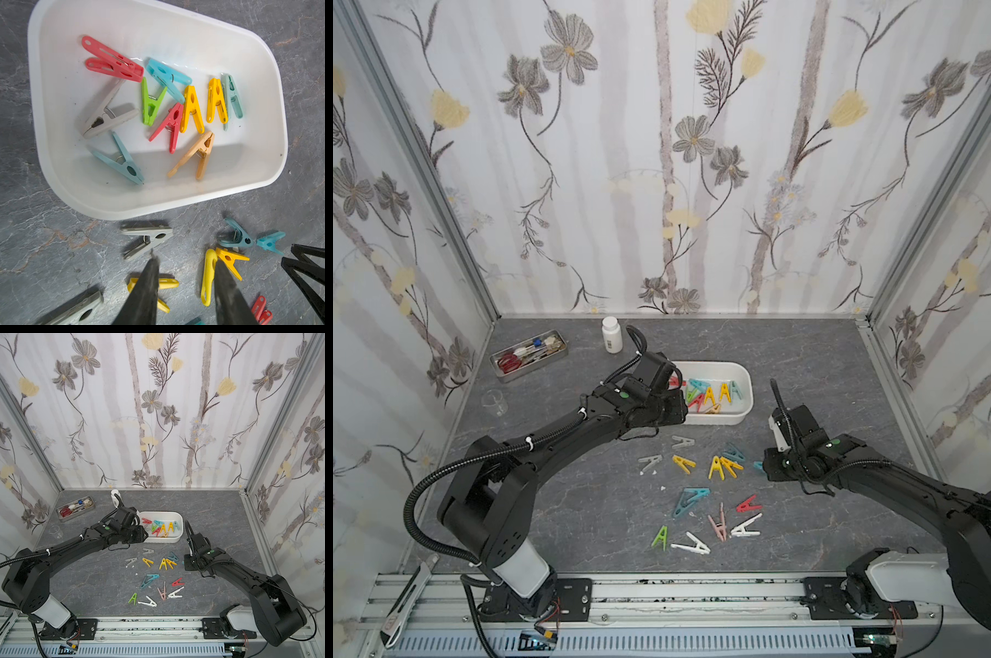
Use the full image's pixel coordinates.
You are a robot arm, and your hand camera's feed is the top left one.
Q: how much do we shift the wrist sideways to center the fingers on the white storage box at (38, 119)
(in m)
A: 0.091 left
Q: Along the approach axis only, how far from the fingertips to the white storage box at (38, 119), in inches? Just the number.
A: 2.0
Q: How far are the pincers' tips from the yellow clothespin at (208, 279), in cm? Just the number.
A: 2.2
